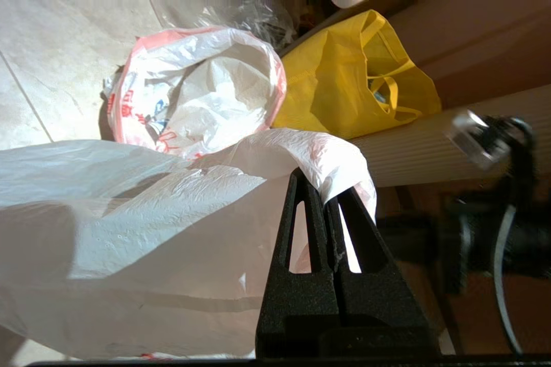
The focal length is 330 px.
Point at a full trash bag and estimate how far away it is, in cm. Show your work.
Pixel: (195, 92)
Edge pixels: (108, 98), (285, 88)
Span in the image = √((285 - 108)² + (98 - 88)²) = 177 px
Physical span ≈ 31.8 cm
Depth = focal length · physical span / span in the image = 330 · 31.8 / 177 = 59.3 cm
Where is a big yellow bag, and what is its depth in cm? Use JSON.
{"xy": [358, 76], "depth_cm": 60.5}
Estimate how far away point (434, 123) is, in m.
0.637
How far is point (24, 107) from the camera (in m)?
0.613
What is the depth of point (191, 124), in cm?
59.7
